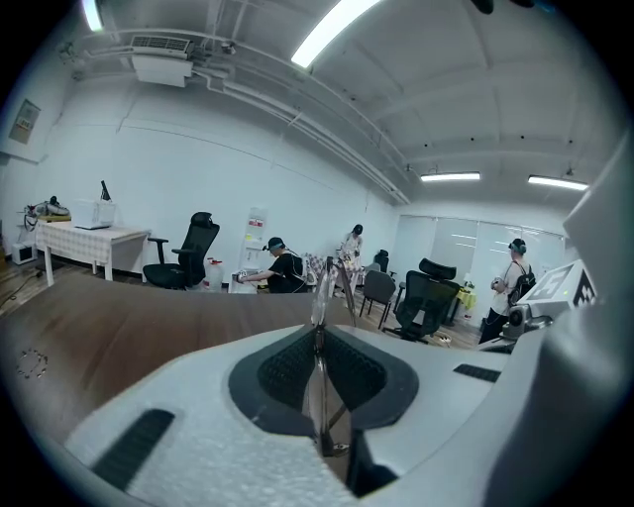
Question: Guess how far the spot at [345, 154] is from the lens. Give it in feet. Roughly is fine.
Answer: The spot at [345, 154] sits about 8 ft away.

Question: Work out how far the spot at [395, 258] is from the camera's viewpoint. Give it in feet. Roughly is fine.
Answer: Approximately 13 ft.

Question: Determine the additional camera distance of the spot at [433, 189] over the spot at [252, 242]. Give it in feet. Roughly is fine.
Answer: 4 ft farther.

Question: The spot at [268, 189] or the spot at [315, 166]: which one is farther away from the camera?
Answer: The spot at [315, 166], it's more distant.

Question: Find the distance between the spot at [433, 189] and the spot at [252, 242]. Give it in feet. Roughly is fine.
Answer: That's roughly 15 ft.

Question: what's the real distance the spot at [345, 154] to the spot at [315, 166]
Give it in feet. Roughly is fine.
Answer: Close to 2 ft.

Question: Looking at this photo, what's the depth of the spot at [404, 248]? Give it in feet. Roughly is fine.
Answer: About 13 ft from the camera.

